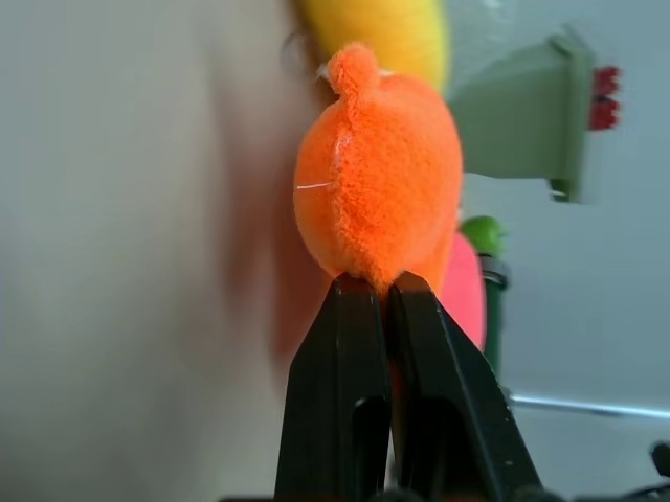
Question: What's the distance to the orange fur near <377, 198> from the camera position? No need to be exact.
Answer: Roughly 9 cm.

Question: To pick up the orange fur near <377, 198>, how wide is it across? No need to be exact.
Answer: I'd put it at 4 cm.

